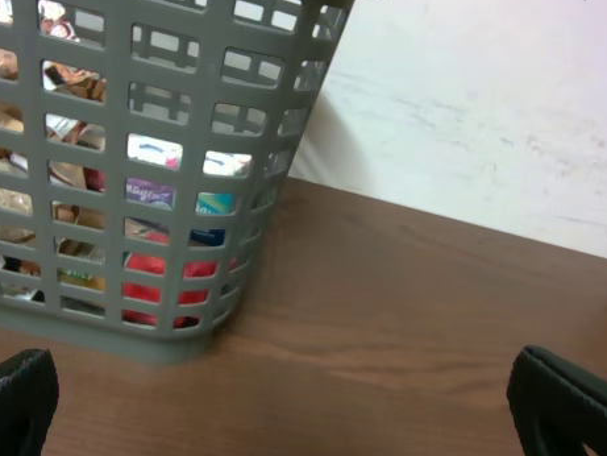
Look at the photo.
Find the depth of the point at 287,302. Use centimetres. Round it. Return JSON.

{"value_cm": 38}

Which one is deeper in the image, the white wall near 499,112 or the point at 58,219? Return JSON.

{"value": "white wall near 499,112"}

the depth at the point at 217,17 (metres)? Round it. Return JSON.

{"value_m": 0.16}

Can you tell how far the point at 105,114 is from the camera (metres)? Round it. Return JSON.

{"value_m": 0.18}

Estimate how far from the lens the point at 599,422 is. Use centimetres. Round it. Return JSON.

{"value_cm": 7}

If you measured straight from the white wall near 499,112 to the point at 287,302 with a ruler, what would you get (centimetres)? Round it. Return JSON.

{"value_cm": 40}

